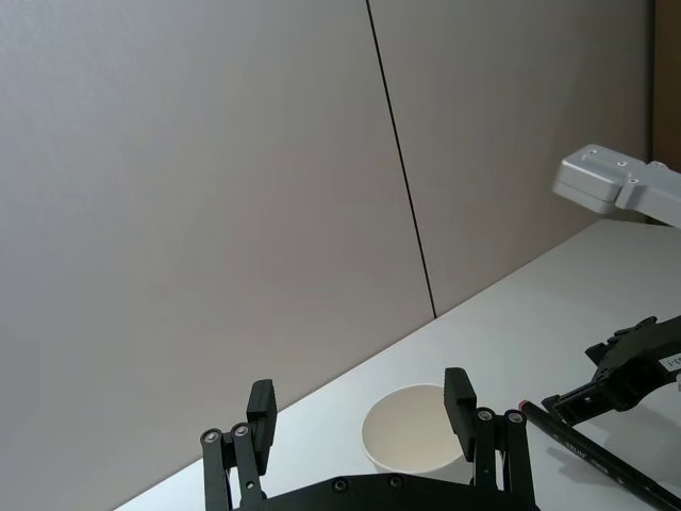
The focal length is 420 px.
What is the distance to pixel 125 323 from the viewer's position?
43.3 cm

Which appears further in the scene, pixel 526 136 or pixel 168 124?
pixel 526 136

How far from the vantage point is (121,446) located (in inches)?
17.77

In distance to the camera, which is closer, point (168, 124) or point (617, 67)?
point (168, 124)

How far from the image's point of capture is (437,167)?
595mm

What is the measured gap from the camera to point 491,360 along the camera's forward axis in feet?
1.73

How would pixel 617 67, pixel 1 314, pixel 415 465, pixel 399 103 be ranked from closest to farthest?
pixel 415 465 < pixel 1 314 < pixel 399 103 < pixel 617 67

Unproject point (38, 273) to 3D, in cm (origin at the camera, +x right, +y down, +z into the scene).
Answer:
(-28.3, 2.2, 38.8)

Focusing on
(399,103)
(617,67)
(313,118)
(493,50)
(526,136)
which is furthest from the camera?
(617,67)

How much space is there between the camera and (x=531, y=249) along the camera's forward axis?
28.71 inches

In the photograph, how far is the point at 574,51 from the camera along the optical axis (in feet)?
2.22

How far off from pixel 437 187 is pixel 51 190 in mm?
462

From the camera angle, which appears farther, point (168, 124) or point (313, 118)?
point (313, 118)

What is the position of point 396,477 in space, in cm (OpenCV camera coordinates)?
(1.7, 7.0, 12.8)

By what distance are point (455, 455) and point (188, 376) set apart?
0.991 ft

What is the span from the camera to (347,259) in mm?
552

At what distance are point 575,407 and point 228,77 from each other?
440 millimetres

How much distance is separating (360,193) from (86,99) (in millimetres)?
311

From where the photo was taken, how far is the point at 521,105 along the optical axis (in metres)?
0.65

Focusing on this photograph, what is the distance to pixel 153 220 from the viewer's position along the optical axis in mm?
430

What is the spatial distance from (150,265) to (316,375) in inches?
10.12

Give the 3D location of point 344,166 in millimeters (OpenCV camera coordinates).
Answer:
(3, -103, 525)

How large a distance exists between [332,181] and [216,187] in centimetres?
14.2
